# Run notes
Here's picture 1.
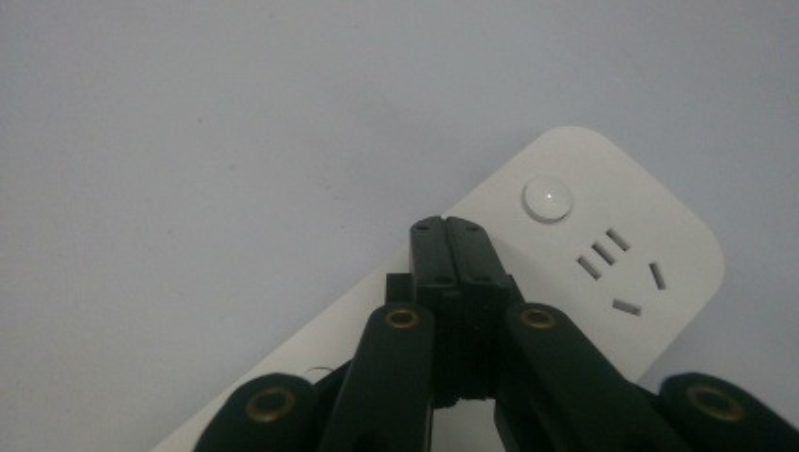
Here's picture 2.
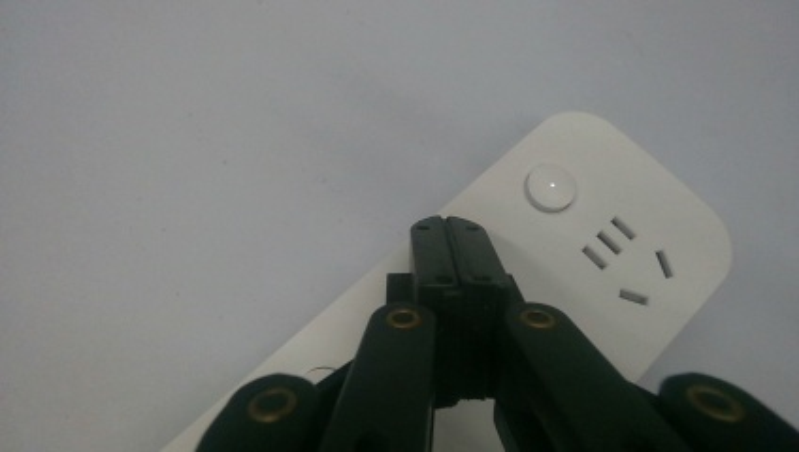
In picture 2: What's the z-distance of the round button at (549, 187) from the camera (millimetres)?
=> 117 mm.
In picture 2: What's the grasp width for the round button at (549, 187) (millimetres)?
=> 14 mm.
